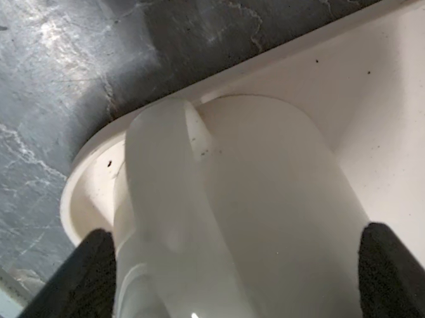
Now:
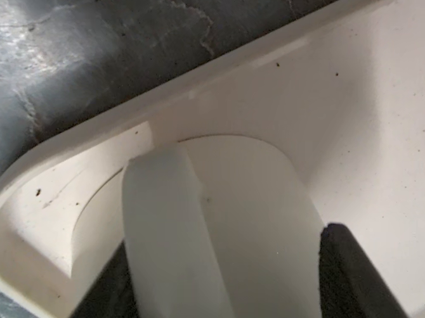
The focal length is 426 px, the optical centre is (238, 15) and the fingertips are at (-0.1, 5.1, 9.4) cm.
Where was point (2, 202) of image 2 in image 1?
[82, 170]
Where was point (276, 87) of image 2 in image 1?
[315, 81]
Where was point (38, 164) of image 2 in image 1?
[111, 138]
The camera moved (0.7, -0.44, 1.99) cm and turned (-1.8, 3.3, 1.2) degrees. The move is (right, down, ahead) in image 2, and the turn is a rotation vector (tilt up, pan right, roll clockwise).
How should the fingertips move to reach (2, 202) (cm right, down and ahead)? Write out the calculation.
In image 1: (82, 170)
Lens distortion: small
Without the rotation = (82, 170) rotated by (1.8, -3.3, -1.2) degrees = (59, 162)
Parallax in x = 59 - 2 = 57 px
Pixels from centre = 59 - 238 = -179 px
Depth = (focal length * move right - pixels from centre * move ahead) / parallax = (426 * 0.7 - (-179) * 1.99) / 57 = (298.2 - (-356.21)) / 57 = 654.41 / 57 = 11.5 cm
Right of the camera ≈ -6.4 cm
Down from the camera ≈ 4.7 cm
Offset = (right, down, depth) - fingertips = (-6.4, 4.7, 11.5) - (-0.1, 5.1, 9.4) = (-6.3, -0.4, 2.1) cm
Between the fingers? no
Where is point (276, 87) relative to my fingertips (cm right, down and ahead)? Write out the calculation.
In image 1: (315, 81)
Lens distortion: small
Without the rotation = (315, 81) rotated by (1.8, -3.3, -1.2) degrees = (291, 65)
Parallax in y = 65 - 87 = -22 px
Pixels from centre = 65 - 15 = 50 px
Depth = (focal length * move down - pixels from centre * move ahead) / parallax = (426 * (-0.44) - 50 * 1.99) / (-22) = (-187.44 - 99.5) / (-22) = -286.94 / (-22) = 13.0 cm
Right of the camera = (x - centre x) * depth / focal length = (276 - 238) * 13.0 / 426 = 1.2 cm
Down from the camera = (y - centre y) * depth / focal length = (87 - 15) * 13.0 / 426 = 2.2 cm
Offset = (right, down, depth) - fingertips = (1.2, 2.2, 13.0) - (-0.1, 5.1, 9.4) = (1.3, -2.9, 3.6) cm
Between the fingers? no
